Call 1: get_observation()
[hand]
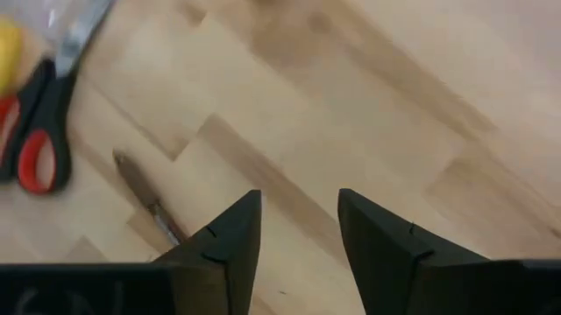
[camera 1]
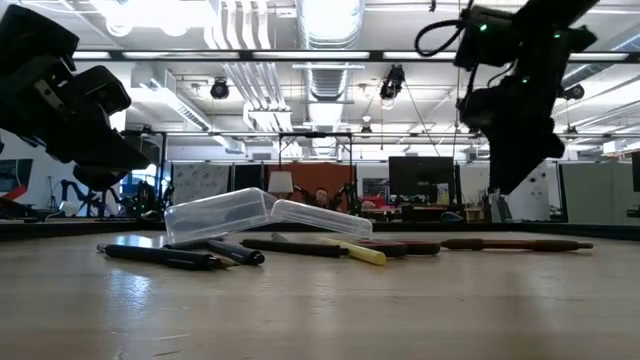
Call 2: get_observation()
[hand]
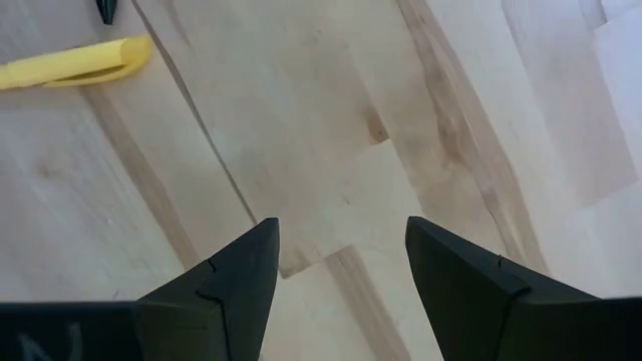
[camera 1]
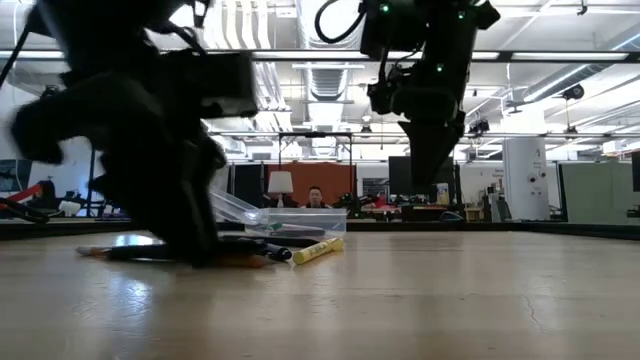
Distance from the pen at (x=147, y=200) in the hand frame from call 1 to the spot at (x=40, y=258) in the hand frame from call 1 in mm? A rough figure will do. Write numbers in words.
one hundred one millimetres

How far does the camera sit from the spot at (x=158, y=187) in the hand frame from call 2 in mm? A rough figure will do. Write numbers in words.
one hundred sixty-eight millimetres

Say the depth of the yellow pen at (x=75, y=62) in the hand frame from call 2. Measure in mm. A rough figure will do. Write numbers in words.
one hundred fifty millimetres

